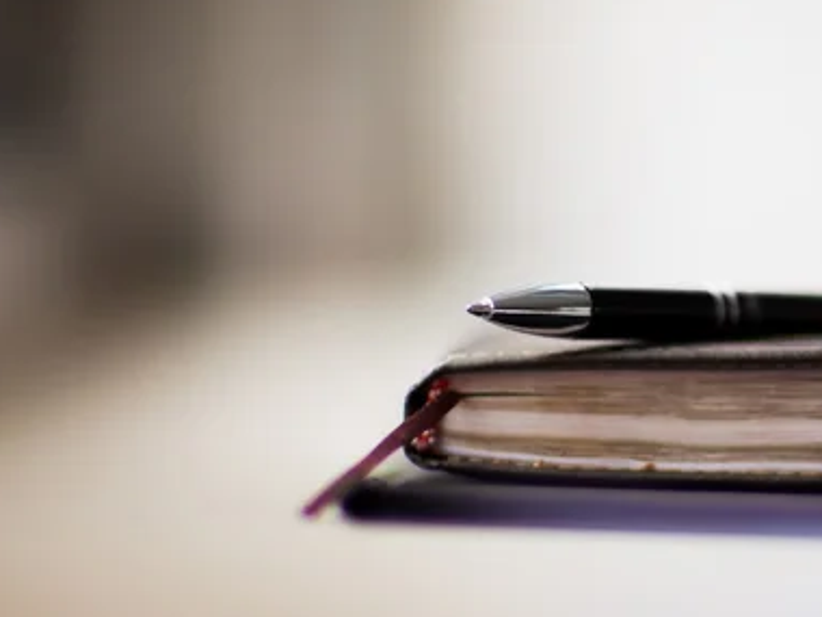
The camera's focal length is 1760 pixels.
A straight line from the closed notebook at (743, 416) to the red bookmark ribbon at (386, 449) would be 0.06 m long.
